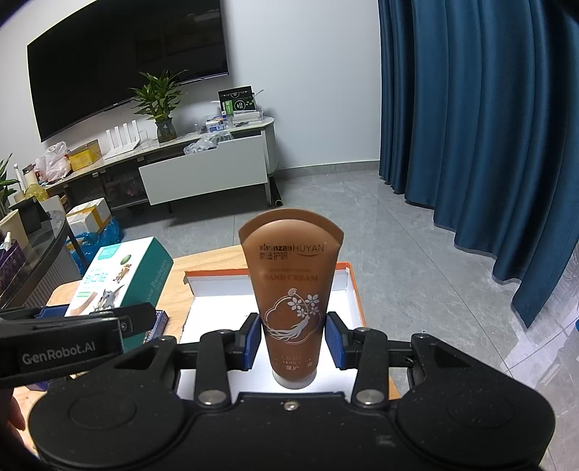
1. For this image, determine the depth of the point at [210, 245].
117.3 centimetres
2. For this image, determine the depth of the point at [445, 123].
97.9 centimetres
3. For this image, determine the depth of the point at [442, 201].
107.4 centimetres
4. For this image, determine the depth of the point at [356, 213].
128.9 centimetres
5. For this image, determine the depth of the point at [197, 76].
117.1 centimetres
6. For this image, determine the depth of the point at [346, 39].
116.5 centimetres
